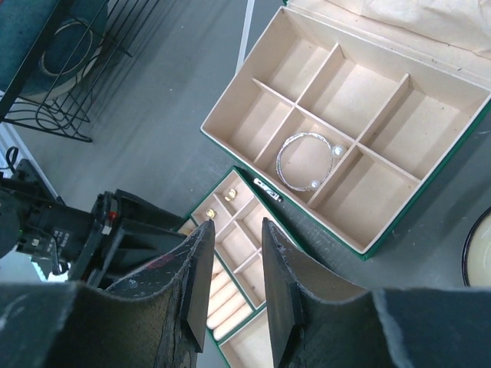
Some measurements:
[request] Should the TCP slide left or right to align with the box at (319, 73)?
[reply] right
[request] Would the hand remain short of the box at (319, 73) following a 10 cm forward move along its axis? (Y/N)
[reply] Y
